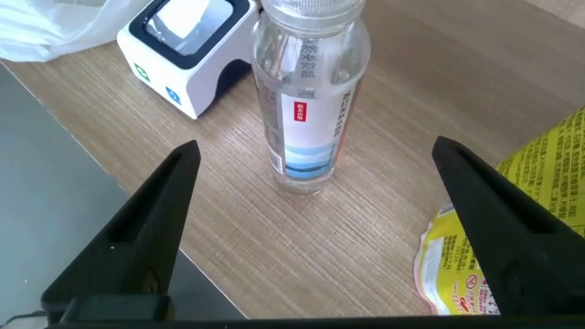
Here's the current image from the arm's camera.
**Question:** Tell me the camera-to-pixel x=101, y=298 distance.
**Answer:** Approx. 6.2 cm

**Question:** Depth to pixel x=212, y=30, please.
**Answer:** Approx. 26.1 cm

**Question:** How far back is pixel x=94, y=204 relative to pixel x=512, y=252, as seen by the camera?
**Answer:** Approx. 90.1 cm

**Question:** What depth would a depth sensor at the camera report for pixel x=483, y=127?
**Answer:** Approx. 28.8 cm

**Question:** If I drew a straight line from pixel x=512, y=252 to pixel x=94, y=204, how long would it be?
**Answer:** Approx. 114.7 cm

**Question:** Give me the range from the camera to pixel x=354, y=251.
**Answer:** Approx. 25.1 cm

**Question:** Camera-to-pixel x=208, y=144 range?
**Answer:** Approx. 28.7 cm

